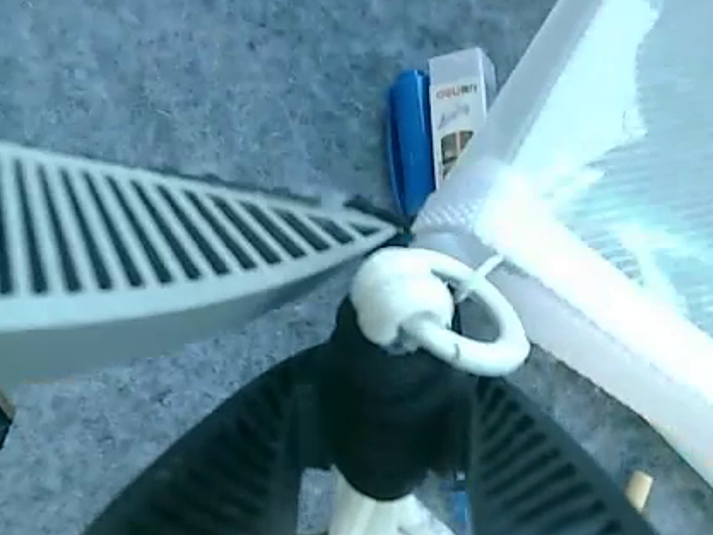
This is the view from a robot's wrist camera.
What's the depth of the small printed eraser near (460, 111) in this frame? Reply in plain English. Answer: From the lens, the small printed eraser near (460, 111) is about 205 mm away.
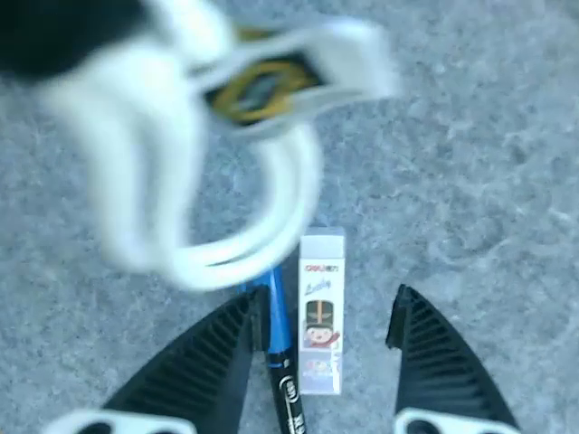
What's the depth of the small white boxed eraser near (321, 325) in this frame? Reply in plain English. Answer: From the lens, the small white boxed eraser near (321, 325) is about 141 mm away.
